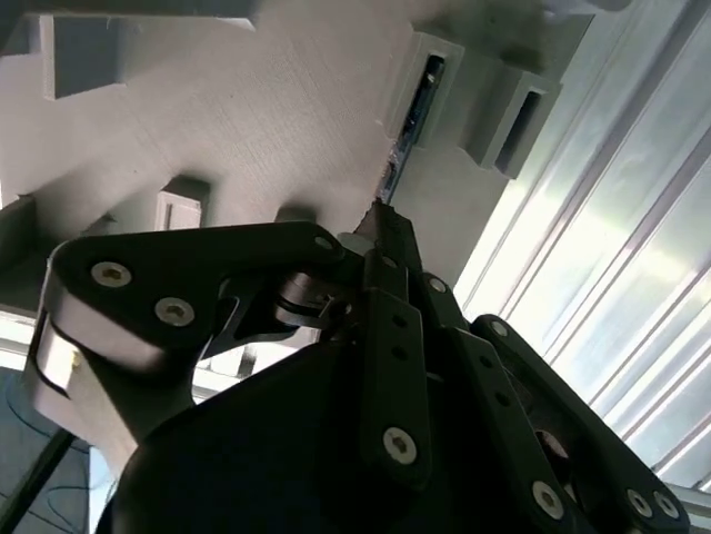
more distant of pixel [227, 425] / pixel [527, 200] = pixel [527, 200]
